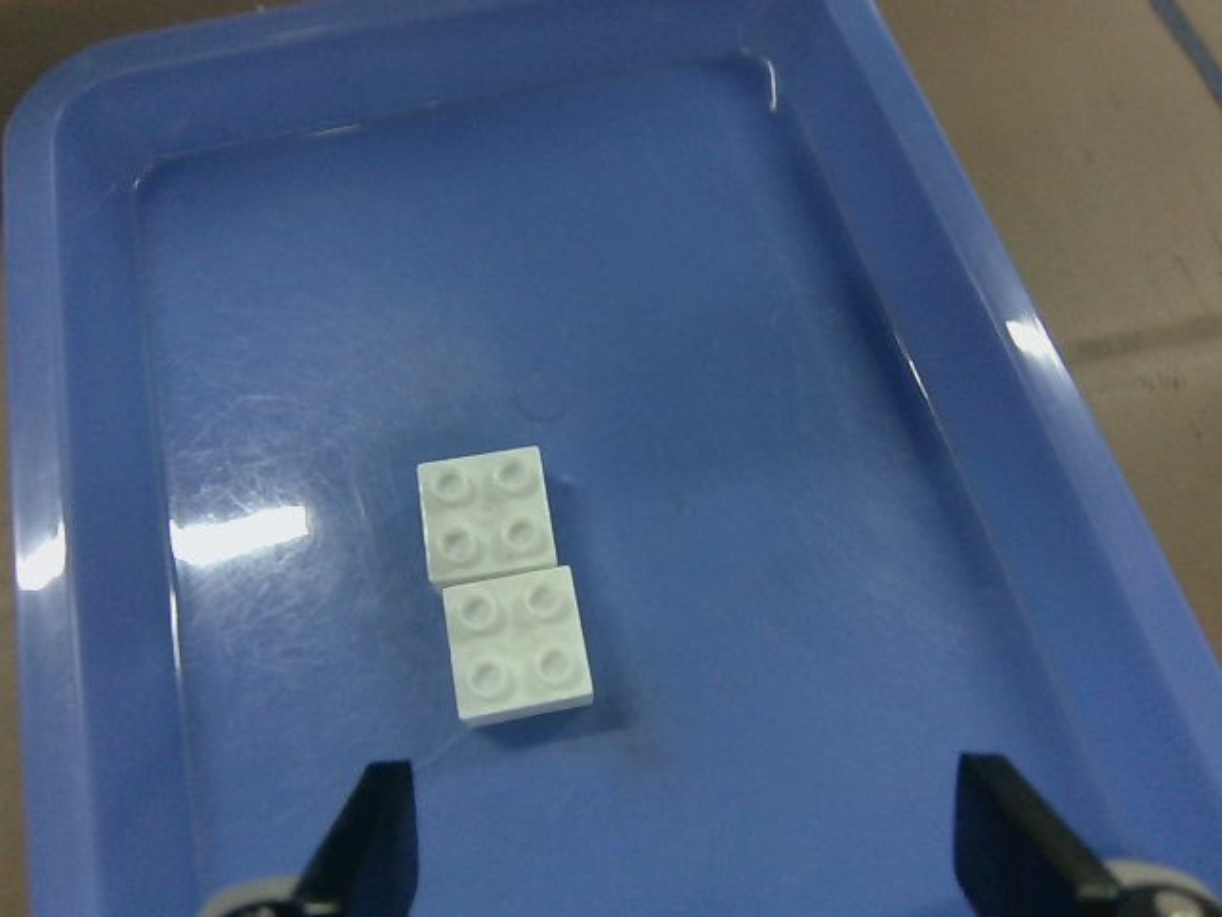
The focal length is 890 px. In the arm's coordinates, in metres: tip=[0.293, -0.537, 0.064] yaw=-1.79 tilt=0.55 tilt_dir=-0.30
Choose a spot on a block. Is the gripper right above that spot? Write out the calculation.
Block: at (520, 660)
Spot straight below the gripper: (653, 804)
Gap right in the picture ≈ -0.033 m
Gap up in the picture ≈ 0.032 m
Picture right, in the arm's axes = (cos(yaw), sin(yaw)) = (cos(-1.79), sin(-1.79)) = (-0.217, -0.976)
Picture up, in the arm's axes = (-sin(yaw), cos(yaw)) = (0.976, -0.217)
Move = gap right × picture right + gap up × picture up = -0.033 × (-0.217, -0.976) + 0.032 × (0.976, -0.217) = (0.038, 0.025) m
Goal = tip + move = (0.293, -0.537) + (0.038, 0.025) = (0.331, -0.512) m
Distance to move = √(0.038² + 0.025²) = 0.045 m
Lined up (within 0.02 m)? 0.045 ≥ 0.02, so no
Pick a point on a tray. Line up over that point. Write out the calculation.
Tray: at (673, 243)
Spot straight below the gripper: (653, 804)
Gap right in the picture ≈ 0.011 m
Gap up in the picture ≈ 0.165 m
Picture right, in the arm's axes = (cos(yaw), sin(yaw)) = (cos(-1.79), sin(-1.79)) = (-0.217, -0.976)
Picture up, in the arm's axes = (-sin(yaw), cos(yaw)) = (0.976, -0.217)
Move = gap right × picture right + gap up × picture up = 0.011 × (-0.217, -0.976) + 0.165 × (0.976, -0.217) = (0.159, -0.047) m
Goal = tip + move = (0.293, -0.537) + (0.159, -0.047) = (0.452, -0.584) m
Distance to move = √(0.159² + (-0.047)²) = 0.166 m
Lined up already (within 0.02 m)? 0.166 ≥ 0.02, so no
